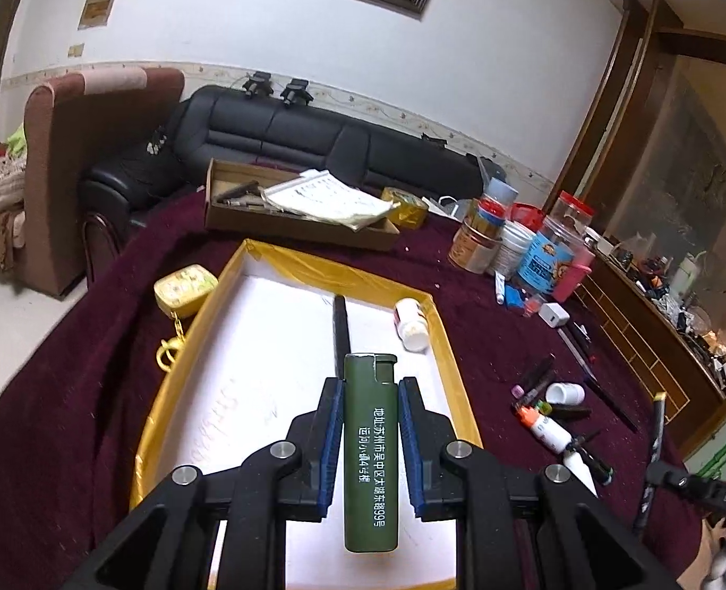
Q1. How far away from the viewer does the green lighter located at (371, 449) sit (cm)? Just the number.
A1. 10.9

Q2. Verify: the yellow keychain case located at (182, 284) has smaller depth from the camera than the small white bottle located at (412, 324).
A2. yes

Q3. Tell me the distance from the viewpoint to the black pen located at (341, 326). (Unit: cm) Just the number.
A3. 33.1

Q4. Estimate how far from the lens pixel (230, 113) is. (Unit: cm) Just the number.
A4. 130.5

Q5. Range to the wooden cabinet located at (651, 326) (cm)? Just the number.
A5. 83.5

